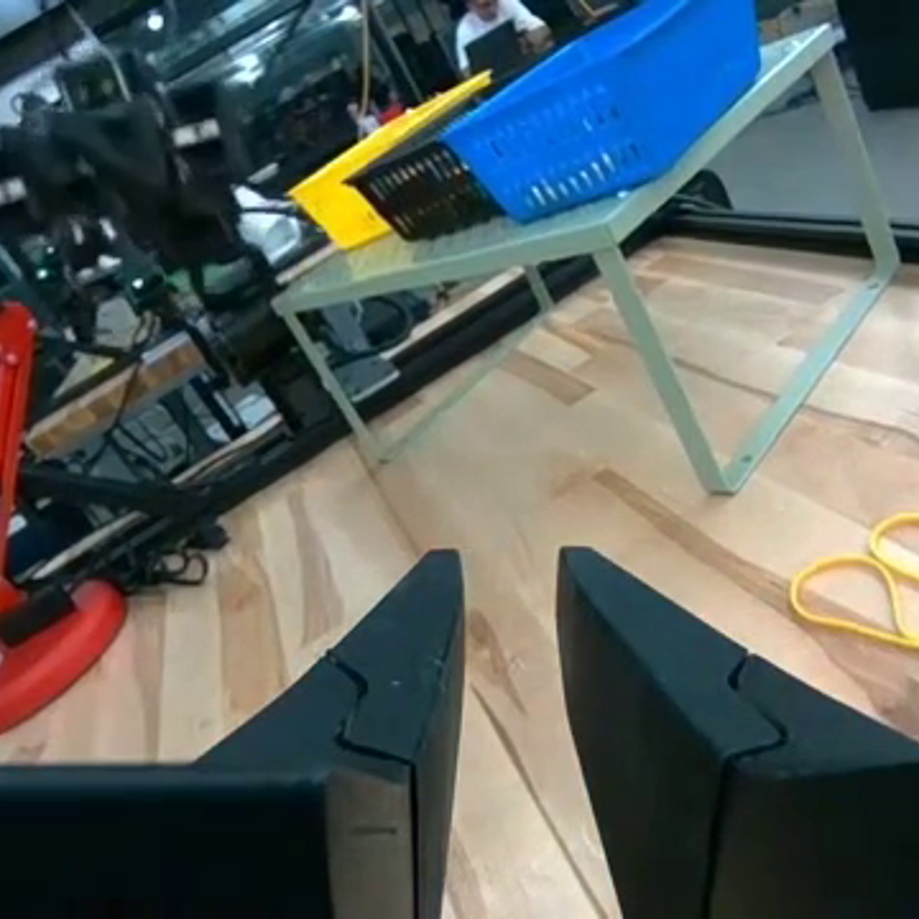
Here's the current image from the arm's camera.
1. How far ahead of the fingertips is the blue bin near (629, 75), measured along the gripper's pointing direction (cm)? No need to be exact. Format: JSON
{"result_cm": 34}
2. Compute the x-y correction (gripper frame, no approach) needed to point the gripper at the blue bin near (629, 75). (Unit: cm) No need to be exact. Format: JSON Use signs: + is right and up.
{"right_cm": 7, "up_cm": 9}
